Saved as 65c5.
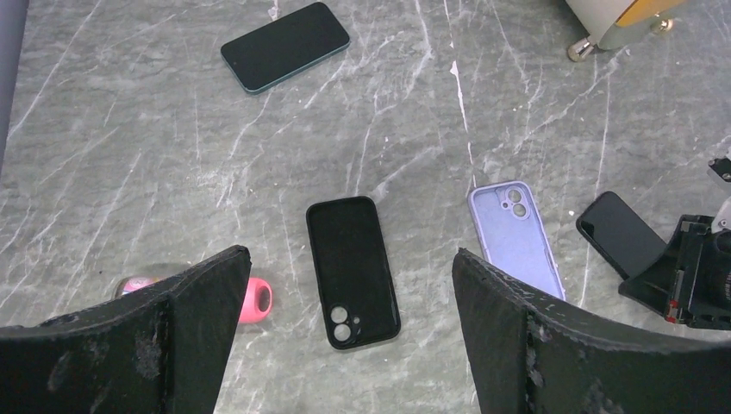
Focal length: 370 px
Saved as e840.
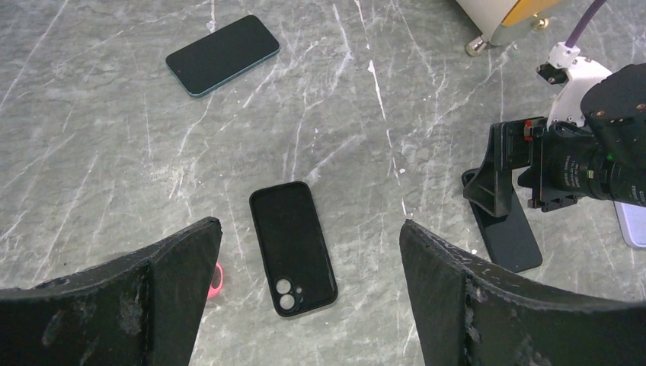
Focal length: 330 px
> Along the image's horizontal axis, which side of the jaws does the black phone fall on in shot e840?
right
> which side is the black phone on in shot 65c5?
right
